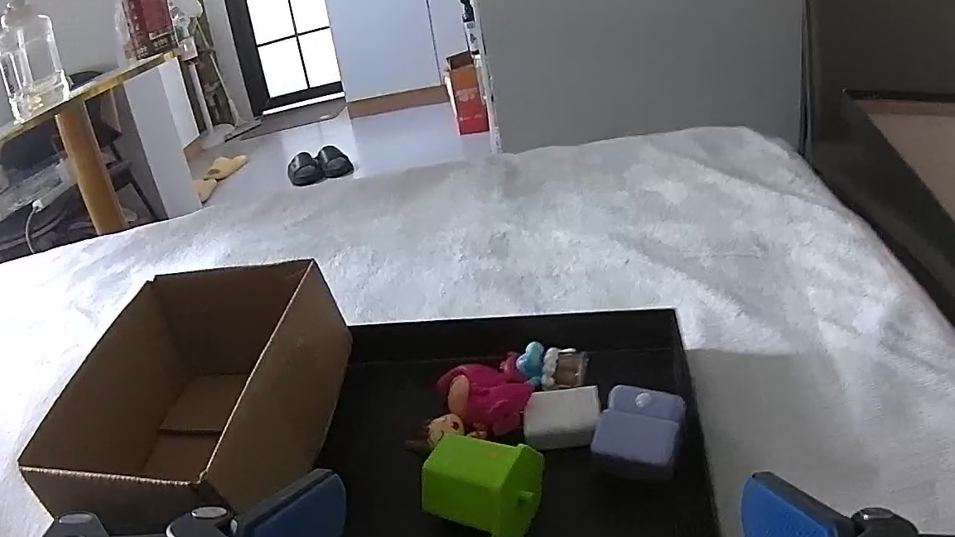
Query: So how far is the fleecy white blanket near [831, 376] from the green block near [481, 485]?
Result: Approximately 0.250 m
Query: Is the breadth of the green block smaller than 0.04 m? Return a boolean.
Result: False
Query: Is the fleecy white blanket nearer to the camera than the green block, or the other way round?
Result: The green block
